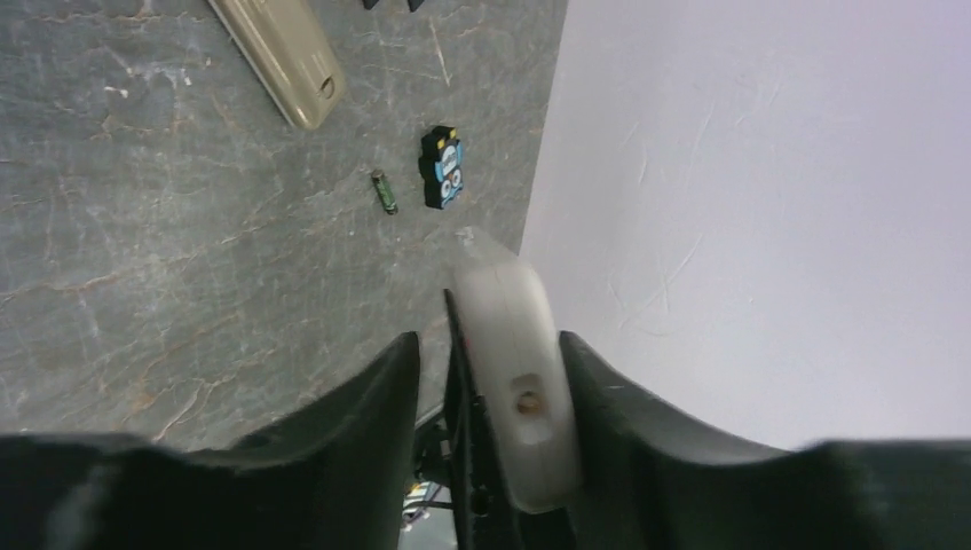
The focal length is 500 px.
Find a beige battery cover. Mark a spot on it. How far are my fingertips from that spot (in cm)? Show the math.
Where the fingertips would meet: at (486, 338), depth: about 14.9 cm
Beige battery cover: at (274, 28), depth: about 25.1 cm
Forward = object depth - fingertip depth = 25.1 - 14.9 = 10.2 cm
Right of the fingertips: about -11.0 cm
Down from the fingertips: about -14.6 cm
Distance = sqrt(forward^2 + right^2 + down^2) = sqrt(10.2^2 + (-11.0)^2 + (-14.6)^2) = 20.9 cm
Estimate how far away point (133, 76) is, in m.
0.215
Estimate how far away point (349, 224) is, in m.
0.384
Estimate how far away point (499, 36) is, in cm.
55.7
